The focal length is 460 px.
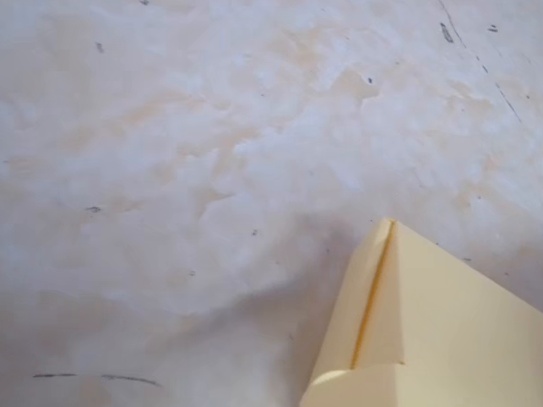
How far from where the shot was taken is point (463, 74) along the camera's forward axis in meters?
0.41

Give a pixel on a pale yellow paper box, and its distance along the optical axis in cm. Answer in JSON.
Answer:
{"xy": [463, 384], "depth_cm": 15.1}

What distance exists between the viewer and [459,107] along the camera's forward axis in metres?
0.38

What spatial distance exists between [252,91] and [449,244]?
6.21 inches

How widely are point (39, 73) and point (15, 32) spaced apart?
0.03 meters

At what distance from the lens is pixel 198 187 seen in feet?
0.83

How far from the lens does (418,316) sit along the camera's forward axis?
169mm

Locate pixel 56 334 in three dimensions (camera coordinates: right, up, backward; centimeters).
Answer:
(-8.7, -5.1, -19.5)

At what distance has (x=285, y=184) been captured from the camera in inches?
10.82

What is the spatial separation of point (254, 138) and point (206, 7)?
0.10m

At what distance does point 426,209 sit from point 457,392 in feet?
0.57

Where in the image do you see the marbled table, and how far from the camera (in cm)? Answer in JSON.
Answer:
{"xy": [20, 158], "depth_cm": 23.0}

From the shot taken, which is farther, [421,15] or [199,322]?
[421,15]

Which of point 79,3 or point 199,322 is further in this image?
point 79,3

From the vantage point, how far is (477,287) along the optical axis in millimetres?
210

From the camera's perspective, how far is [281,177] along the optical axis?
277 mm

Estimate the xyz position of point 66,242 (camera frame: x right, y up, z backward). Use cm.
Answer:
(-8.9, -1.8, -21.6)

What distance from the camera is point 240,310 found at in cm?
22.5

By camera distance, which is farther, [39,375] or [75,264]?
[75,264]
